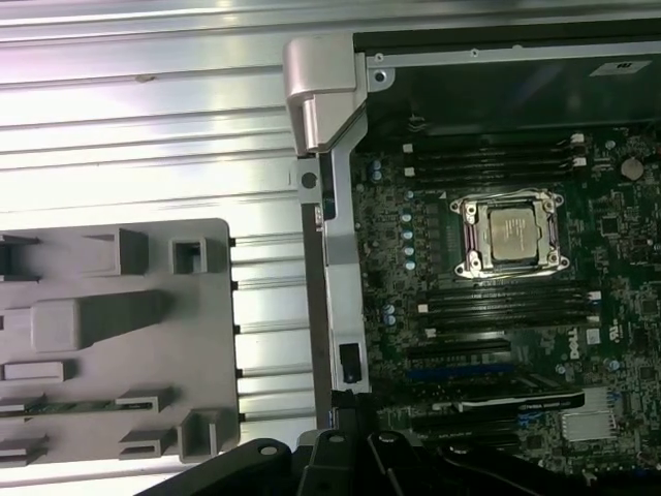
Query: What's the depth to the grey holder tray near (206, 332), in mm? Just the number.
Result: 364
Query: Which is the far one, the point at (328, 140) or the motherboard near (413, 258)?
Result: motherboard near (413, 258)
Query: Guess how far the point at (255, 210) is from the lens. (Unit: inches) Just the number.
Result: 14.7
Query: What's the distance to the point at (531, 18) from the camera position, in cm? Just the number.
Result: 38.1
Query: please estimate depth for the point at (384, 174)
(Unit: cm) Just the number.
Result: 36.0
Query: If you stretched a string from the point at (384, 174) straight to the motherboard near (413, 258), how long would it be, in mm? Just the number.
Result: 78
